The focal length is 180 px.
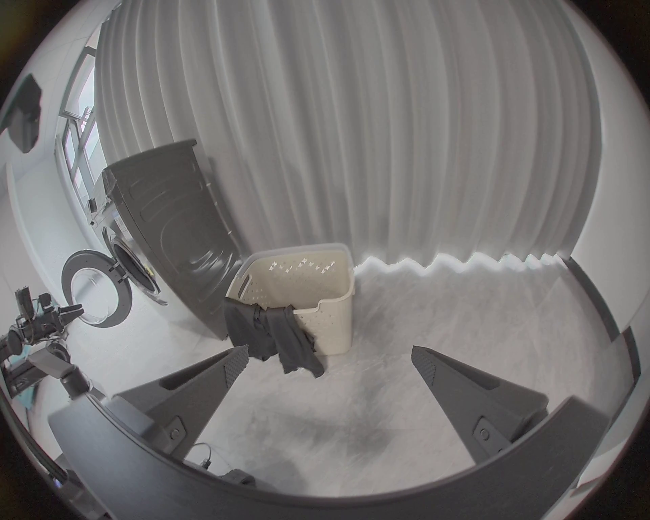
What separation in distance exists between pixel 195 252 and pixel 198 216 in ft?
0.496

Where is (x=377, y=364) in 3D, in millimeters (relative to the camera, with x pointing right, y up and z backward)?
(190, -384, -574)

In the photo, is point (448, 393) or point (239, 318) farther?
point (239, 318)

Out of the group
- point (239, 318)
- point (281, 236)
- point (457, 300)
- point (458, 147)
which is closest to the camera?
point (239, 318)

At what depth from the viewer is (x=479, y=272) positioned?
80.1 cm

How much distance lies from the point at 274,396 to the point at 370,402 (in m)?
0.343

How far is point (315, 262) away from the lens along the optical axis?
648mm

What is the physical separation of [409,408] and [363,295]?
0.526 m

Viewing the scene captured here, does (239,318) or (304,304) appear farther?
(304,304)

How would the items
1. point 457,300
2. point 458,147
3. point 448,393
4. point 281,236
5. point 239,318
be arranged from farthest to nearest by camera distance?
point 281,236, point 457,300, point 458,147, point 239,318, point 448,393

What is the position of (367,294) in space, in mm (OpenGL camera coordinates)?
(209, -172, -846)

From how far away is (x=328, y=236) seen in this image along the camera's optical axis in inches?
35.91

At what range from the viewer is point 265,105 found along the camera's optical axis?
587 millimetres

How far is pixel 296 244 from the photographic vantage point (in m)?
1.032

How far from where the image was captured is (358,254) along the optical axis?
91.9 centimetres

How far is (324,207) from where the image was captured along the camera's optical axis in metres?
0.817

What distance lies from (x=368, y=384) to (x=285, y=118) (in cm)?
104.5

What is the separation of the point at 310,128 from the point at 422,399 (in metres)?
1.073

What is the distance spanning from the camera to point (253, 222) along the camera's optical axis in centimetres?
95.7

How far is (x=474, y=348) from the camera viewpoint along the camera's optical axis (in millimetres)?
514

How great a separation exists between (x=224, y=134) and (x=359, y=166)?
2.185 ft

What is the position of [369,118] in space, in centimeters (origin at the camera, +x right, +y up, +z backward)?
(17.2, 55.4, -56.3)

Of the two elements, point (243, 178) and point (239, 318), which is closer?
point (239, 318)
